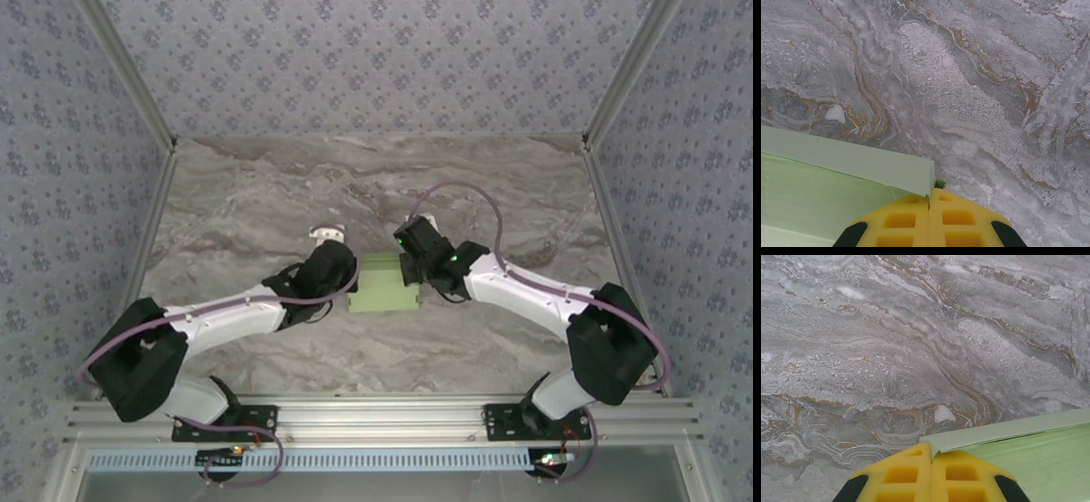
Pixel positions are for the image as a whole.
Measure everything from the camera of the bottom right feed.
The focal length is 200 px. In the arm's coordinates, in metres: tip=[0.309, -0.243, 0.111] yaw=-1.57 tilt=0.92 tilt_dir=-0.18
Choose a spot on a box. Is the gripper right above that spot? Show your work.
Box: pixel (1028, 461)
Spot straight below the gripper: (906, 465)
Gap right in the image ≈ 0.057 m
Gap up in the image ≈ -0.002 m
Image right, in the arm's axes = (cos(yaw), sin(yaw)) = (cos(-1.57), sin(-1.57)) = (0.001, -1.000)
Image up, in the arm's axes = (-sin(yaw), cos(yaw)) = (1.000, 0.001)
Move = gap right × image right + gap up × image up = 0.057 × (0.001, -1.000) + (-0.002) × (1.000, 0.001) = (-0.002, -0.057) m
Target = tip + move = (0.309, -0.243) + (-0.002, -0.057) = (0.307, -0.300) m
Distance to move = √((-0.002)² + (-0.057)²) = 0.057 m
Lined up (within 0.02 m)? 0.057 ≥ 0.02, so no
